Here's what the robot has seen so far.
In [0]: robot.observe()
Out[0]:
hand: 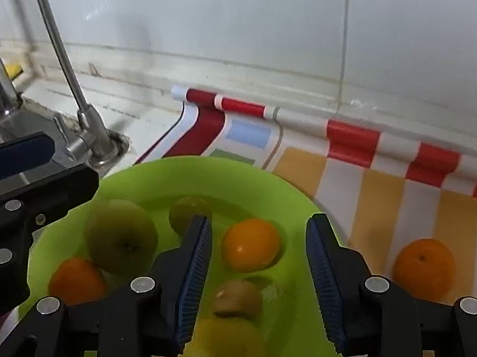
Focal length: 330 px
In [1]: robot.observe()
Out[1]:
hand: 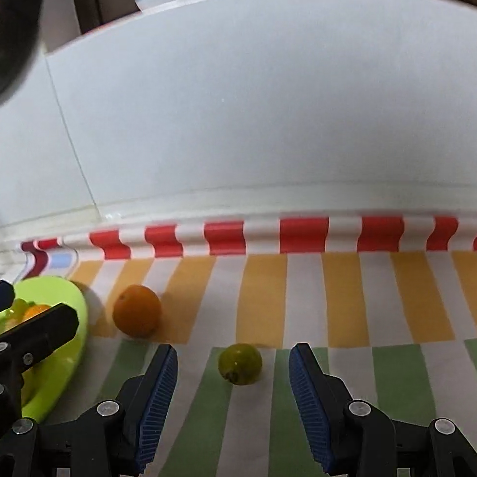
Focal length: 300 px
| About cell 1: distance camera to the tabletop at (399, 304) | 215 mm. |
